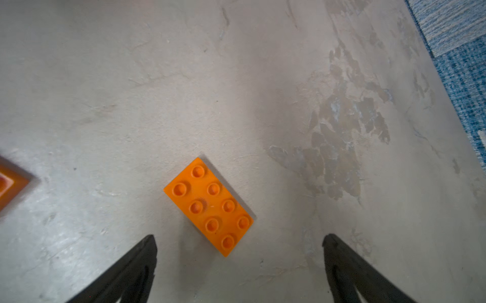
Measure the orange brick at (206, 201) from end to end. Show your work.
Actual size ≈ 6.3 cm
Opposite edges: (180, 173), (241, 238)
Apparent size = sqrt((241 - 180)^2 + (238 - 173)^2) = 89 px
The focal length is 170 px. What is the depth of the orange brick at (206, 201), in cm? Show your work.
Depth = focal length * actual size / apparent size = 170 * 6.3 / 89 = 12.0 cm
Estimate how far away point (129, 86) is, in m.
0.13
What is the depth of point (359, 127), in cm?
20.3
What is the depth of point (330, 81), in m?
0.20
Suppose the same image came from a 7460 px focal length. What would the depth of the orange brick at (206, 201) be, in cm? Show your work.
Depth = focal length * actual size / apparent size = 7460 * 6.3 / 89 = 528.1 cm
